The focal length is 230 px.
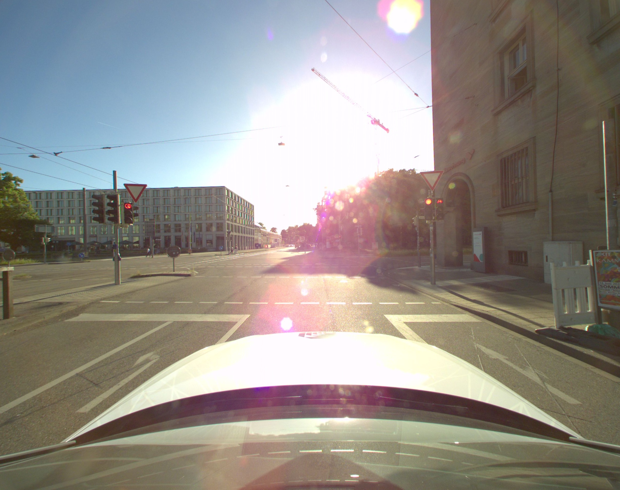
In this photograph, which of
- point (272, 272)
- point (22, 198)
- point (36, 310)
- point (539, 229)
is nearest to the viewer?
point (36, 310)

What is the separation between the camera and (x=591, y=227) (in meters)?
6.27

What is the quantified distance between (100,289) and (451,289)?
39.0 ft

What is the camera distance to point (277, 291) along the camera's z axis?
7795 mm

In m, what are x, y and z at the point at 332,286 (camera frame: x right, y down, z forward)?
(0.66, 1.58, 8.60)

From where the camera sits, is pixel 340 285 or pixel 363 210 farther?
pixel 363 210

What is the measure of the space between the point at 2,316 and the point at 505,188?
50.3 feet

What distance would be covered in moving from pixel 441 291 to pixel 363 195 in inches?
1466

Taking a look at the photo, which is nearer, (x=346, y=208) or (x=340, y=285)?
(x=340, y=285)

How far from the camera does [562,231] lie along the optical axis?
703 centimetres

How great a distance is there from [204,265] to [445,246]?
56.5ft

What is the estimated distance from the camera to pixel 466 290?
7.11m

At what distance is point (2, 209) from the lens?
1389 inches

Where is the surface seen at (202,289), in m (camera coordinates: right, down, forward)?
(-3.98, 1.61, 8.22)

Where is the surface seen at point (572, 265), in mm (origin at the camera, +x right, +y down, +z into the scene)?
(4118, 350, 3705)

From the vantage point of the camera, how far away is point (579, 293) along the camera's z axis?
3.68m

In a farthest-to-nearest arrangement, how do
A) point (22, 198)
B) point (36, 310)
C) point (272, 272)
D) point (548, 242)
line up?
point (22, 198), point (272, 272), point (548, 242), point (36, 310)

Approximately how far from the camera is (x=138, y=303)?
6.43 m

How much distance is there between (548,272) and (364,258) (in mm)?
19137

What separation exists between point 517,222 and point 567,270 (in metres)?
6.14

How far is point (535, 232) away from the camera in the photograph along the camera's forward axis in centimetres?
788

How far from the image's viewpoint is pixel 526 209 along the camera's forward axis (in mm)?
8092
